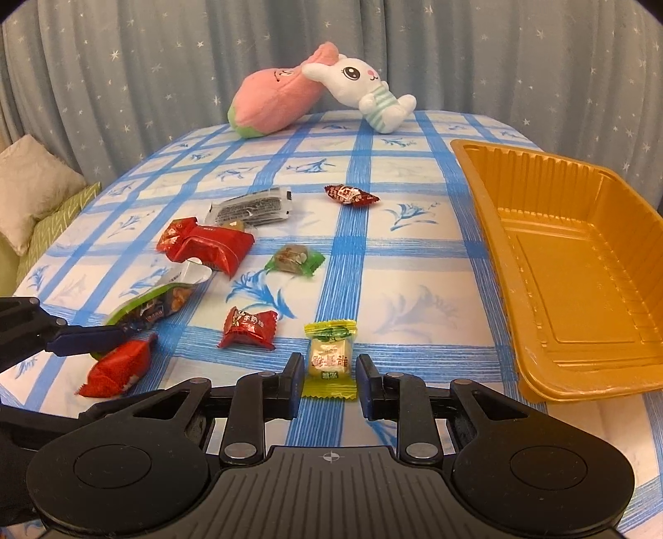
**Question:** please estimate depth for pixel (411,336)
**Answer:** 7.2 inches

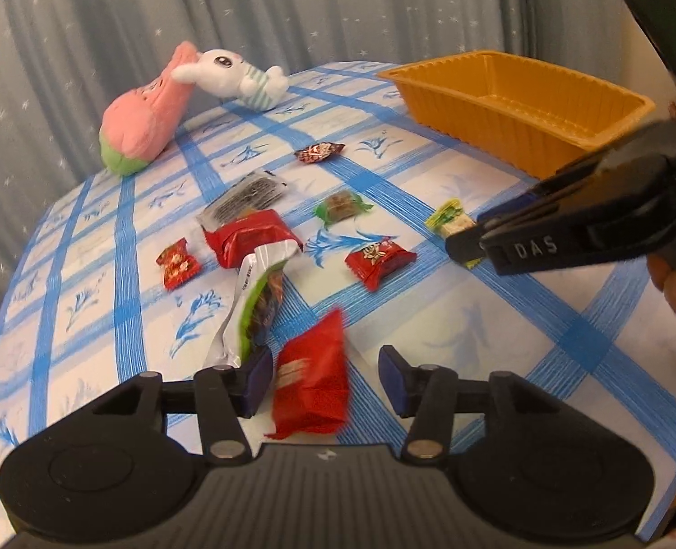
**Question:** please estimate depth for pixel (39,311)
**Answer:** 10.4 inches

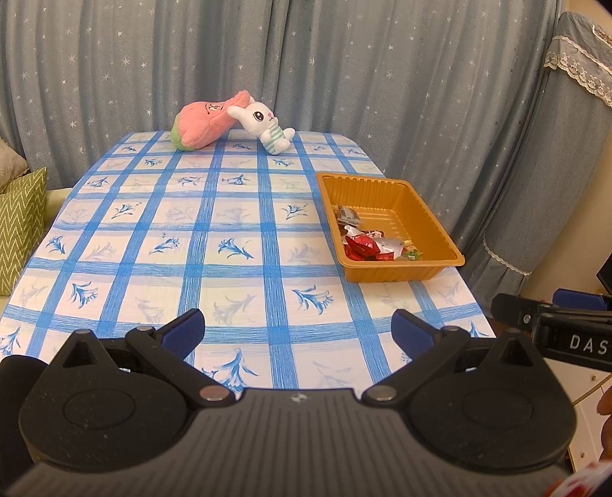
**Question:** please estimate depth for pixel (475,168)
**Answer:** 42.8 inches

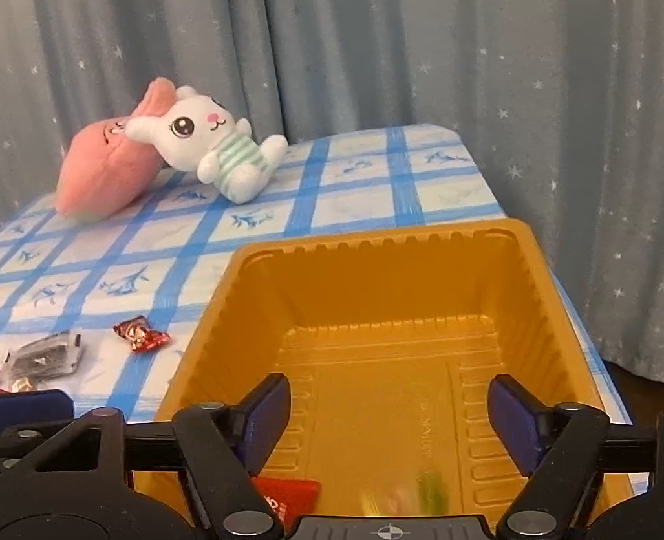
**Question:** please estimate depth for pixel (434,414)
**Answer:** 10.9 inches

